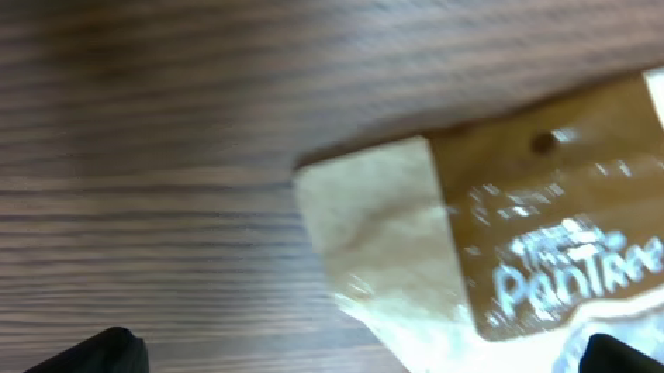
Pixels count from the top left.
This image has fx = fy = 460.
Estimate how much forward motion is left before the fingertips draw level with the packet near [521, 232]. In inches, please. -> 1.8 in.
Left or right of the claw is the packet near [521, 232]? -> Right.
